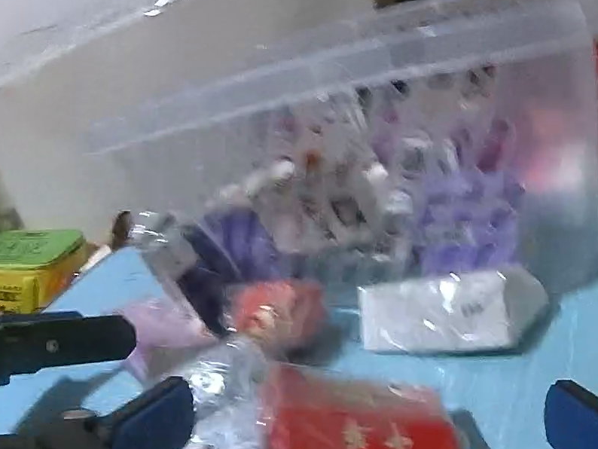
Width of the white packet please.
approx. 3.3 centimeters
Would you say the green tub or the red box is farther from the camera?
the green tub
Give an estimate of the overall length of the white packet.
approx. 8.3 centimeters
